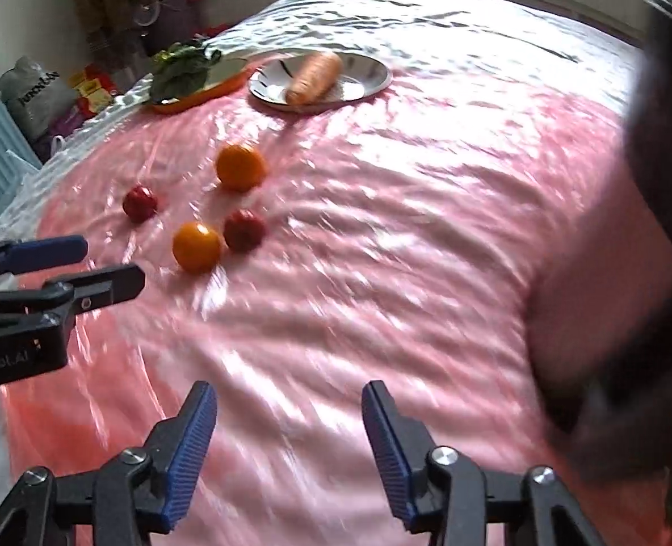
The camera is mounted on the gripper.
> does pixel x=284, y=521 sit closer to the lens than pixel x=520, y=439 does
yes
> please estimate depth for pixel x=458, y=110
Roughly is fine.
The estimated depth of pixel x=458, y=110 from the camera is 0.35 m.
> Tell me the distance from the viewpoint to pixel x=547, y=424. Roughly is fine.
The distance from the camera to pixel x=547, y=424 is 0.17 m.
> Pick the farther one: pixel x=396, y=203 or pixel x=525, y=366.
Between pixel x=396, y=203 and pixel x=525, y=366, the object deeper in the scene is pixel x=396, y=203.
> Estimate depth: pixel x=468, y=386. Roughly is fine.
The camera sees pixel x=468, y=386 at a depth of 0.19 m.
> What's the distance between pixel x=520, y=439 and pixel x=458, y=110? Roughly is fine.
The distance separating pixel x=520, y=439 and pixel x=458, y=110 is roughly 0.33 m.
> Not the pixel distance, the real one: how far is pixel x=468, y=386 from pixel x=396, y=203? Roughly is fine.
The direct distance between pixel x=468, y=386 and pixel x=396, y=203 works out to 0.15 m.
